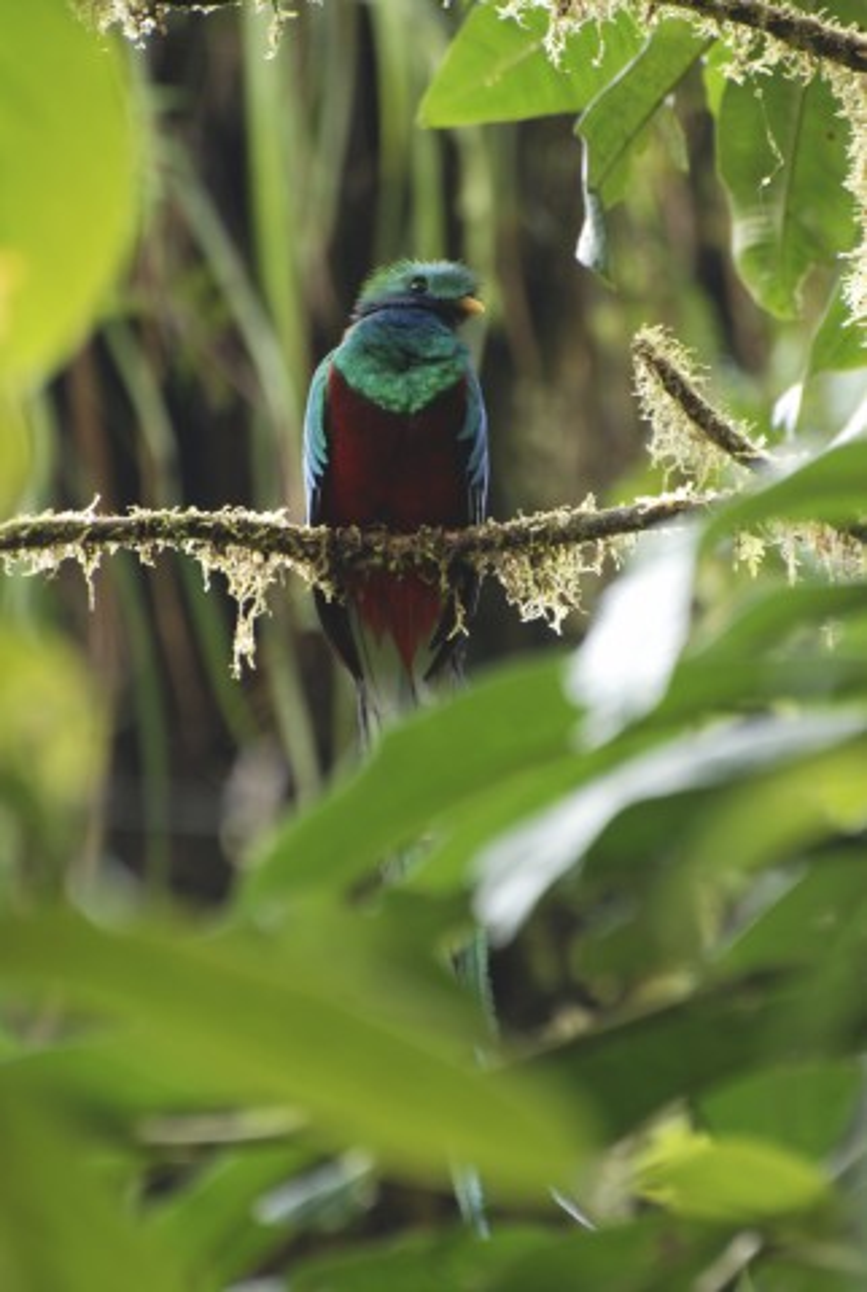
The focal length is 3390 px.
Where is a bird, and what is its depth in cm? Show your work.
Position in the image: (397, 475)
Edges: (370, 744), (407, 259)
Size in the image = √((407 − 370)² + (744 − 259)²) = 486 px
True size ≈ 40.2 cm
Distance = focal length × true size / size in the image = 3390 × 40.2 / 486 = 280.4 cm
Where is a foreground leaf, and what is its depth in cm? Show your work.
Position in the image: (784, 184)
Edges: (776, 74), (790, 316)
Size in the image = √((790 − 776)² + (316 − 74)²) = 242 px
True size ≈ 15.5 cm
Distance = focal length × true size / size in the image = 3390 × 15.5 / 242 = 217.1 cm
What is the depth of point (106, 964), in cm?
126.6
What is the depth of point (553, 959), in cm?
378.9
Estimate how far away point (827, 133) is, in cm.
215.4
